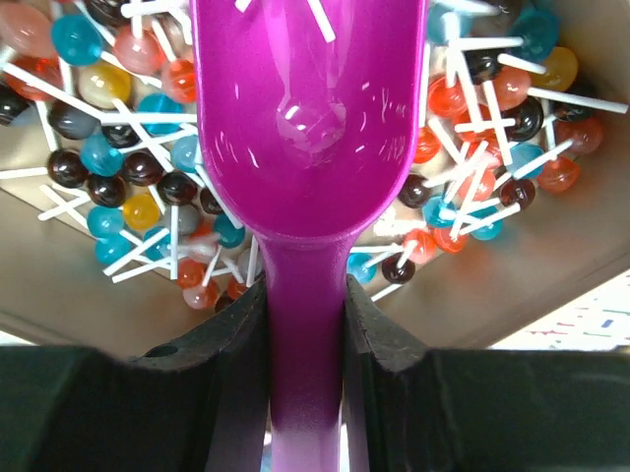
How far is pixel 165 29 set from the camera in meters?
0.125

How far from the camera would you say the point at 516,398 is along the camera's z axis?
31 mm

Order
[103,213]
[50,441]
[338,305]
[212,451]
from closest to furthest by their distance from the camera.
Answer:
[50,441], [212,451], [338,305], [103,213]

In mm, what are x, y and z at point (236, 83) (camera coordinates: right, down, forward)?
(-23, -41, 104)

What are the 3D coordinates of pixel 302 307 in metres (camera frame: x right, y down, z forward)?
(-0.006, 0.020, 0.108)

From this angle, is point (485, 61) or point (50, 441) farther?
point (485, 61)

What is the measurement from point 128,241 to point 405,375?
6.11 inches

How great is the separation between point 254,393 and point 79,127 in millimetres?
116

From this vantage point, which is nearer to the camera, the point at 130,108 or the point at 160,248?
the point at 130,108

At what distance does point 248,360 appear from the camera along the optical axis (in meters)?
0.086

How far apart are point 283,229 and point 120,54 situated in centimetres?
8.6

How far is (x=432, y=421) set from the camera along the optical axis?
0.105 feet

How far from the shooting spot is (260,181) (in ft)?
0.353

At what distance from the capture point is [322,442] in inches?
4.63

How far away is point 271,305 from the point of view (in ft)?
0.365

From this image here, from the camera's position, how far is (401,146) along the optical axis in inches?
4.11

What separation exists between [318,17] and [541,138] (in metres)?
0.102

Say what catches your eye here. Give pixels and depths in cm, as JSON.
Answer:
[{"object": "purple scoop", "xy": [299, 119], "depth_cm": 11.0}]
